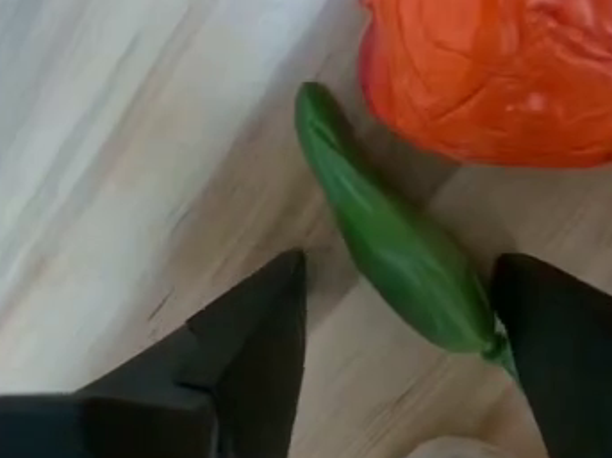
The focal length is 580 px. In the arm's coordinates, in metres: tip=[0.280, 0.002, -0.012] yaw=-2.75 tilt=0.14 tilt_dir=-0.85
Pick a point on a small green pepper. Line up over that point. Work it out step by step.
Small green pepper: at (391, 239)
Where the gripper would land: (406, 281)
Gap right in the image ≈ -0.003 m
Gap up in the image ≈ 0.012 m
Image right, in the arm's axes = (cos(yaw), sin(yaw)) = (cos(-2.75), sin(-2.75)) = (-0.924, -0.382)
Image up, in the arm's axes = (-sin(yaw), cos(yaw)) = (0.382, -0.924)
Move = gap right · image right + gap up · image up = -0.003 · (-0.924, -0.382) + 0.012 · (0.382, -0.924) = (0.007, -0.010) m
Goal = tip + move = (0.280, 0.002) + (0.007, -0.010) = (0.287, -0.008) m
Length of the move = √(0.007² + (-0.010)²) = 0.012 m
Lined up already (within 0.02 m)? 0.012 < 0.02, so yes
